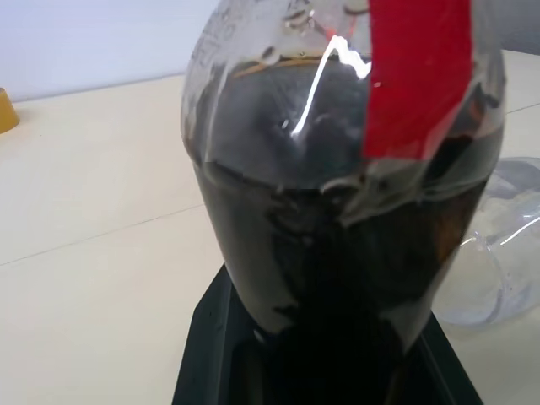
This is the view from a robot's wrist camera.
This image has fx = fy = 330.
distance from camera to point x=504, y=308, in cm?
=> 18.2 cm
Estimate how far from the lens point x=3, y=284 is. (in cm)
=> 21.5 cm
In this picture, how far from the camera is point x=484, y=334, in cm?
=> 17.1 cm
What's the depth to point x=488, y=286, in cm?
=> 19.4 cm
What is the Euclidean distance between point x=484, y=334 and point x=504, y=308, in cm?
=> 2.4 cm
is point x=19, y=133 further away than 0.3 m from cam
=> Yes
